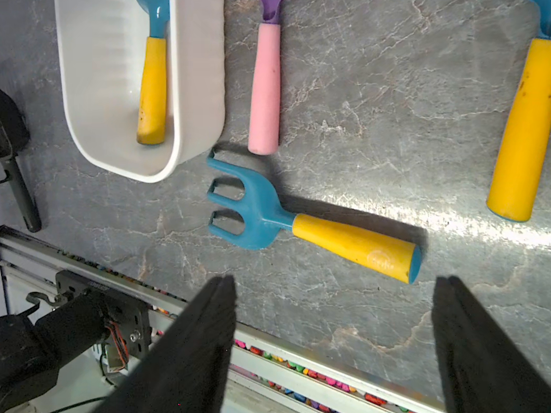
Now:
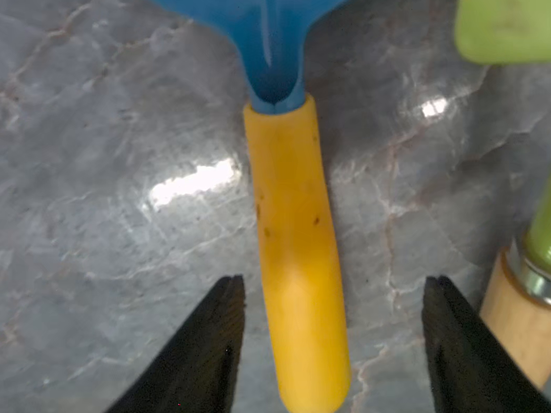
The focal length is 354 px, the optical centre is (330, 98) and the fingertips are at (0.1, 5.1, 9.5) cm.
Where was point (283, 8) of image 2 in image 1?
out of view
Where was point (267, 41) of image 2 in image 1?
out of view
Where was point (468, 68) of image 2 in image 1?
out of view
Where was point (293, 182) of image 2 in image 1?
[546, 72]
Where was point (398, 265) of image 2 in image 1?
out of view
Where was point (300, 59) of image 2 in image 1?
out of view
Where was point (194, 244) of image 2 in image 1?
[468, 111]
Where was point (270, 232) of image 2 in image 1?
[526, 94]
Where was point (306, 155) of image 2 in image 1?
out of view
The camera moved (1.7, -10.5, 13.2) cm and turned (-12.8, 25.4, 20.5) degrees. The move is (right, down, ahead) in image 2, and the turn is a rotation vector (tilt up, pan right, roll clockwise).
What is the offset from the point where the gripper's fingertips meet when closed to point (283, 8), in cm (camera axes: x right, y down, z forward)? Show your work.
In image 1: out of view, so can't triangulate
Estimated depth ≈ 8.0 cm
Right of the camera = (x - centre x) × depth / focal length = (283 - 330) × 8.0 / 354 = -1.1 cm
Down from the camera = (y - centre y) × depth / focal length = (8 - 98) × 8.0 / 354 = -2.0 cm
From the fingertips = (right, down, depth) - fingertips = (-1.1, -2.0, 8.0) - (0.1, 5.1, 9.5) = (-1.2, -7.1, -1.5) cm
Between the fingers? no
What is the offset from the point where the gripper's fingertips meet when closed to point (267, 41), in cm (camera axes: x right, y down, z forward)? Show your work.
In image 1: out of view, so can't triangulate
Estimated depth ≈ 8.2 cm
Right of the camera = (x - centre x) × depth / focal length = (267 - 330) × 8.2 / 354 = -1.5 cm
Down from the camera = (y - centre y) × depth / focal length = (41 - 98) × 8.2 / 354 = -1.3 cm
From the fingertips = (right, down, depth) - fingertips = (-1.5, -1.3, 8.2) - (0.1, 5.1, 9.5) = (-1.6, -6.4, -1.3) cm
Between the fingers? no
